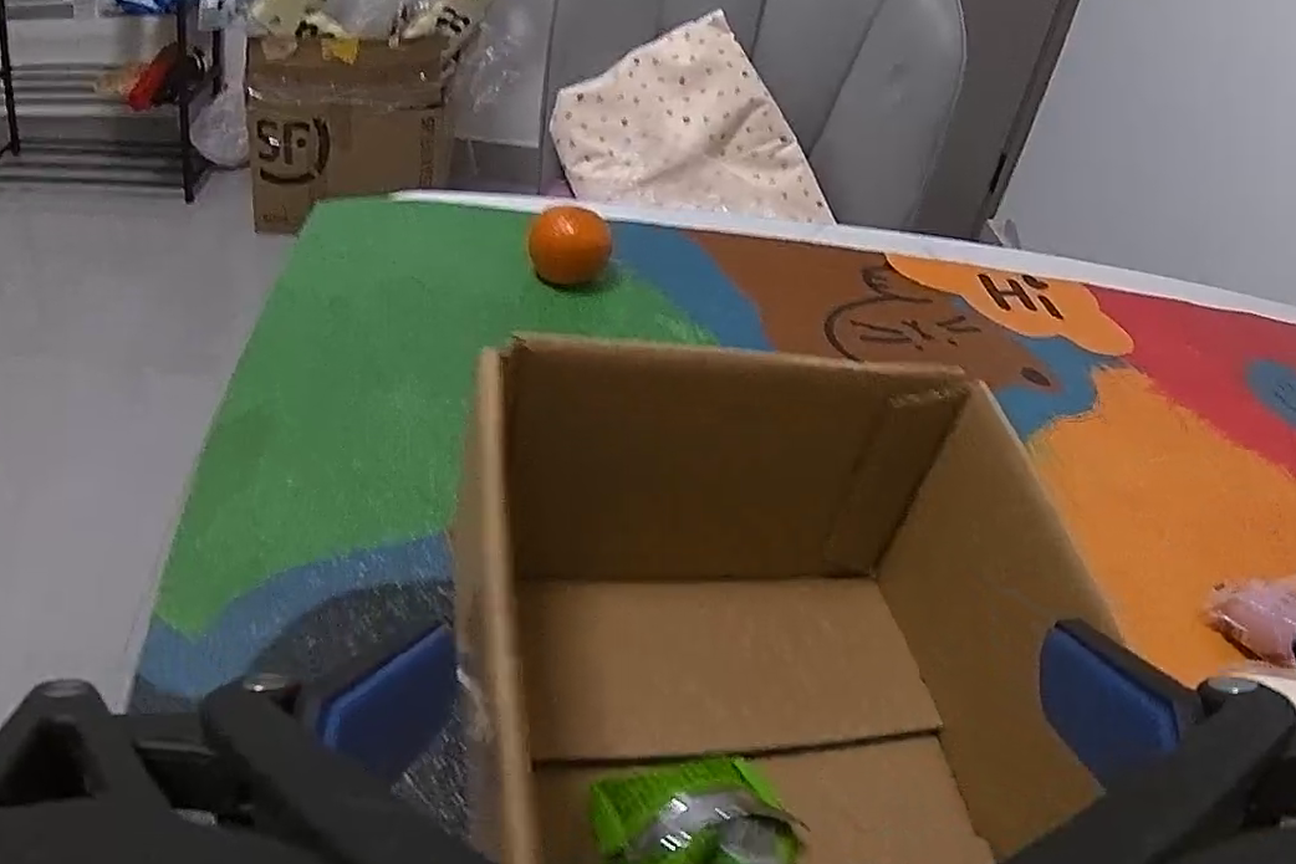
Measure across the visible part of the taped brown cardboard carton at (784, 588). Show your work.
Actual span ≈ 14.0 cm
Edge pixels: (779, 356), (790, 809)
Span in pixels = √((790 - 779)² + (809 - 356)²) = 453 px
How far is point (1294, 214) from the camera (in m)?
1.266
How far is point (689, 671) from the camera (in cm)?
29.4
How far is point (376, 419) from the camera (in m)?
0.361
